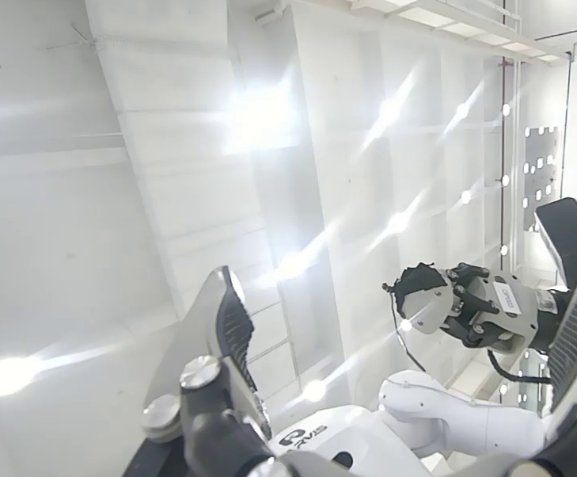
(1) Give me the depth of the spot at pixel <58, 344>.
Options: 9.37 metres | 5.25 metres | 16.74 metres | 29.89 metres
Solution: 5.25 metres
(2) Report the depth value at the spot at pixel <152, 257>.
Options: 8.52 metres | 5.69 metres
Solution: 5.69 metres
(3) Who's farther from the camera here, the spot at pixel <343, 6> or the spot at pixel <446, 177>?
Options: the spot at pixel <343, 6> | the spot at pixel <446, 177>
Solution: the spot at pixel <446, 177>
